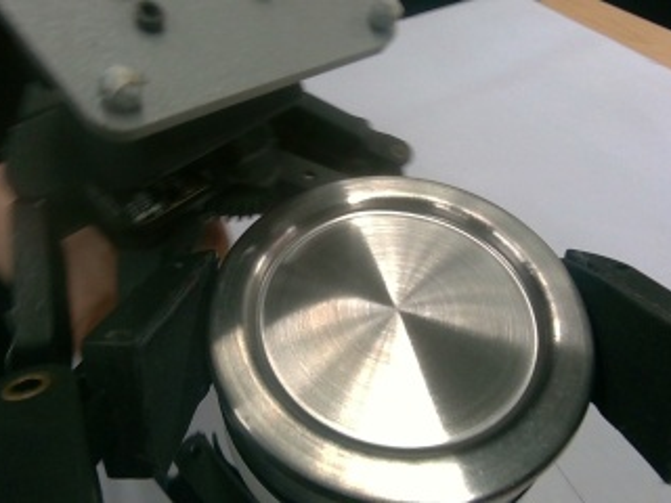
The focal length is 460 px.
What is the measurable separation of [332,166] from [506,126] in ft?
0.83

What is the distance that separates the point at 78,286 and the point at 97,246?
11 mm

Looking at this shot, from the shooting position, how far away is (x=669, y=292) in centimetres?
7.3

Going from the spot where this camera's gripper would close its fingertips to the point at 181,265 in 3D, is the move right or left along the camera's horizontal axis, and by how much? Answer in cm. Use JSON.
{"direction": "left", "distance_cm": 4.0}

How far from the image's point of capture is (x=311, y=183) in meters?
0.13

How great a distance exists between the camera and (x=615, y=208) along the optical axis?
11.21 inches

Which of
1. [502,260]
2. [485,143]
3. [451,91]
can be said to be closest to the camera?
[502,260]

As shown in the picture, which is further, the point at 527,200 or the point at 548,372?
the point at 527,200

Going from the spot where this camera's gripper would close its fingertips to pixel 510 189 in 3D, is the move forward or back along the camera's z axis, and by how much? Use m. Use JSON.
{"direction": "forward", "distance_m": 0.192}

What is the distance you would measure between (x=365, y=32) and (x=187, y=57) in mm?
33

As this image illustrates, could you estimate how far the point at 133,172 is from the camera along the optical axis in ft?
0.32

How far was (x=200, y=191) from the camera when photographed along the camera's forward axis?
0.369ft

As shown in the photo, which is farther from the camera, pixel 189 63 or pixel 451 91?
pixel 451 91

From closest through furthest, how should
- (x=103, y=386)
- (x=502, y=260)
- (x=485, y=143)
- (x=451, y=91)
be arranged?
(x=103, y=386), (x=502, y=260), (x=485, y=143), (x=451, y=91)

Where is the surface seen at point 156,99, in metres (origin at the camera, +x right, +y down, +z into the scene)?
(-0.026, -0.022, 0.066)

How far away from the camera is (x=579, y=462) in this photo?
19.3cm

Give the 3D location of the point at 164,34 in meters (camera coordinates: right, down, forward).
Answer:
(-0.025, -0.032, 0.068)

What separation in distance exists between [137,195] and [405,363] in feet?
0.23

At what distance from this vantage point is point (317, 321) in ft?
0.25

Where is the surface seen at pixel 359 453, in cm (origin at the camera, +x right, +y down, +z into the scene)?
(0.3, 2.9, 6.5)

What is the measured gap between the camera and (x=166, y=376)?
6.8cm

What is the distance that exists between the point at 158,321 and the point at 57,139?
0.207 feet

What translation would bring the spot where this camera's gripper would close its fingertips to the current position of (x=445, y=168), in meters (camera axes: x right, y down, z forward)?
(0.067, -0.065, 0.211)

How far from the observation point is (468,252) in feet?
0.28

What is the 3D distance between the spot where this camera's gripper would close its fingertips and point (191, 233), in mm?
49

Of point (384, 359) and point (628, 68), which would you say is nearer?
point (384, 359)
